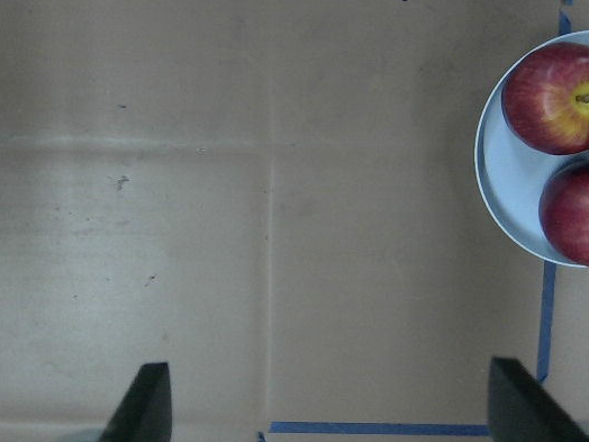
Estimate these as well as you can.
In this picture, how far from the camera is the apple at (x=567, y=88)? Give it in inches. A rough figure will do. 13 in
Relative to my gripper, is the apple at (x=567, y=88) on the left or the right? Right
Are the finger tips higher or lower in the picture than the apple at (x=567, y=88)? Lower
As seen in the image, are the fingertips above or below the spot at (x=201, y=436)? Above
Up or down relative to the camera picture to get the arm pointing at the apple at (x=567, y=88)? Up
